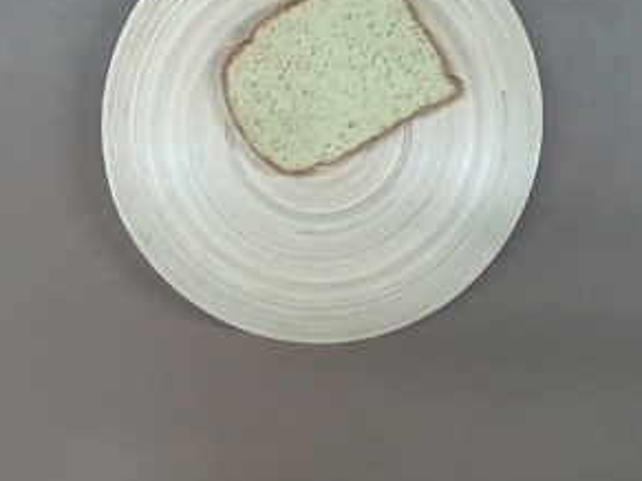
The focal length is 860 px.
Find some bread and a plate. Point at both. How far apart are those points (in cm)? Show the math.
Bread: at (343, 65), depth ≈ 58.4 cm
Plate: at (343, 252), depth ≈ 62.6 cm
Difference in the image plane ≈ 12.9 cm
Depth difference = 62.6 - 58.4 = 4.2 cm
Total distance = sqrt(difference in the image plane^2 + depth difference^2) = sqrt(12.9^2 + 4.2^2) = 13.6 cm
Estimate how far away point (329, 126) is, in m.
0.597
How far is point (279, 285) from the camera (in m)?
0.625
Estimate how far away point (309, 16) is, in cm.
57.7
